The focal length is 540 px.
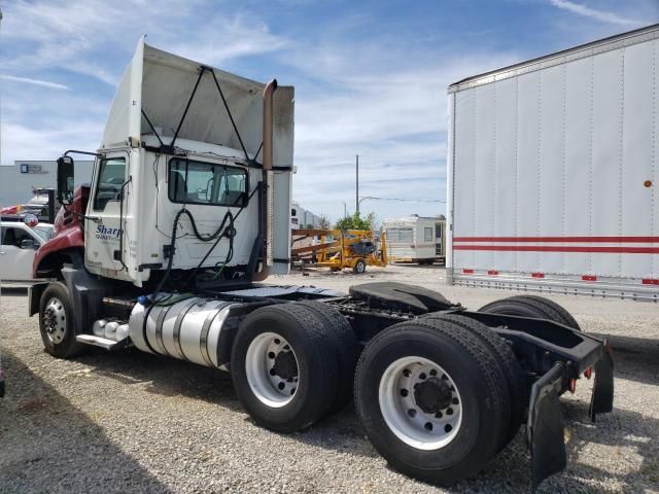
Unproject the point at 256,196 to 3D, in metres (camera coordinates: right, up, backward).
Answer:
(-0.96, 0.68, -7.12)

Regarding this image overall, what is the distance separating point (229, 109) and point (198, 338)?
3266mm

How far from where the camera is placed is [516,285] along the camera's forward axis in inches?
276

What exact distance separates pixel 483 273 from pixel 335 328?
3.61 metres

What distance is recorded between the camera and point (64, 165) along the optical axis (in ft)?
20.8

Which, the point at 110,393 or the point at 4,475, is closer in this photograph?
the point at 4,475

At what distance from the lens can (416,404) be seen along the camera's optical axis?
3760mm

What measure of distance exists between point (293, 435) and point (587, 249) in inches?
165

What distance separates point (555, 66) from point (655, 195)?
6.42 feet

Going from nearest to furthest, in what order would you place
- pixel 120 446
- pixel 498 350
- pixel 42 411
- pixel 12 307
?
pixel 498 350 → pixel 120 446 → pixel 42 411 → pixel 12 307

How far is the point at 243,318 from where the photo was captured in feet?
16.6

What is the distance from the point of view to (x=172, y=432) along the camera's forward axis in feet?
14.3

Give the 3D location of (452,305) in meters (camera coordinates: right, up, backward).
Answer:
(1.19, -0.56, -5.17)

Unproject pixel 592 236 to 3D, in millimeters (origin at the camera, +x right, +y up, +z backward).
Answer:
(3102, 127, -6312)

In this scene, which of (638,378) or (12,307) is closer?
(638,378)

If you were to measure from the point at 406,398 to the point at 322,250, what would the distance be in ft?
65.1

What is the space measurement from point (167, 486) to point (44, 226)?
12715 millimetres

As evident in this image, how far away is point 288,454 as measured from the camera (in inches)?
156

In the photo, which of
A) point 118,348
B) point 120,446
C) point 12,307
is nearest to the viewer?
point 120,446

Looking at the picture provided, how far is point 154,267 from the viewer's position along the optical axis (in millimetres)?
6070

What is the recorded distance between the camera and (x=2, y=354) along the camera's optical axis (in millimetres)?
7078

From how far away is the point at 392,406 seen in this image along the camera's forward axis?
12.4ft

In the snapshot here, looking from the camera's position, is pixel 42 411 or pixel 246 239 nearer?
pixel 42 411
